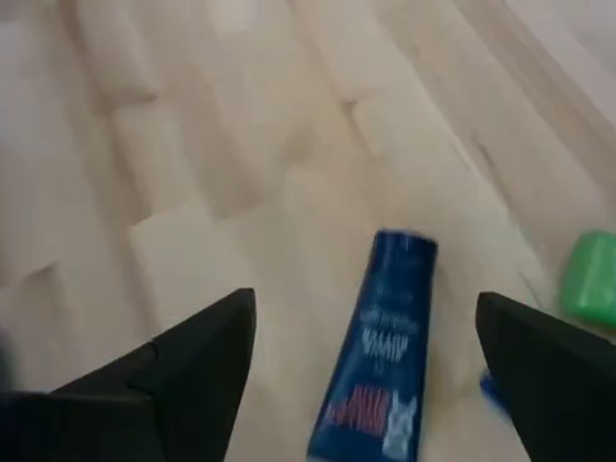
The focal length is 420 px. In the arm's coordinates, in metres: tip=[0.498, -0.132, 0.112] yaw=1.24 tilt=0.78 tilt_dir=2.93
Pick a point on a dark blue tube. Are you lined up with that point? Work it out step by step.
Dark blue tube: at (380, 347)
Where the gripper would land, going straight down: (375, 349)
Offset right in the image ~ 0.002 m
Offset up in the image ~ 0.001 m
Image right, in the arm's axes = (cos(yaw), sin(yaw)) = (cos(1.24), sin(1.24)) = (0.325, 0.946)
Image up, in the arm's axes = (-sin(yaw), cos(yaw)) = (-0.946, 0.325)
Move = offset right * image right + offset up * image up = 0.002 * (0.325, 0.946) + 0.001 * (-0.946, 0.325) = (0.000, 0.002) m
New position = tip + move = (0.498, -0.132) + (0.000, 0.002) = (0.498, -0.130) m
Length of the move = sqrt(0.000**2 + 0.002**2) = 0.002 m
Lined up (within 0.02 m)? 0.002 < 0.02, so yes
